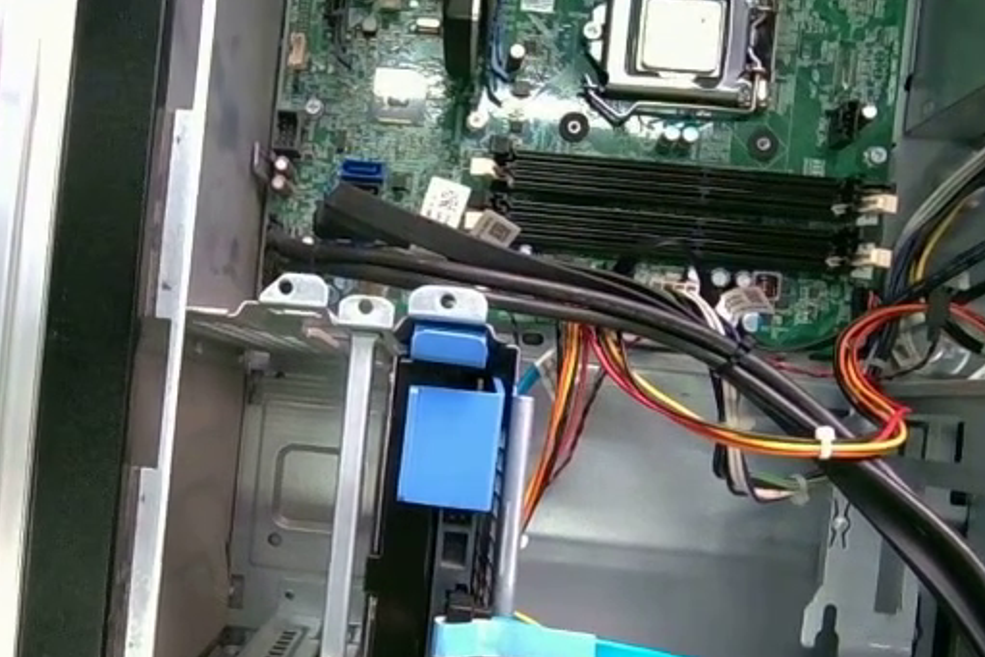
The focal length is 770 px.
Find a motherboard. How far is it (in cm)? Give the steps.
Pixel: (669, 114)
Endpoints: (280, 96), (889, 152)
Span in the image = √((889 − 280)² + (152 − 96)²) = 612 px
Physical span ≈ 24.4 cm
Distance = focal length × physical span / span in the image = 770 × 24.4 / 612 = 30.7 cm
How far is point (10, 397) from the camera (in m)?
0.339
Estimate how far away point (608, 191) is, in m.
0.299
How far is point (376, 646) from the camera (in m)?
0.174
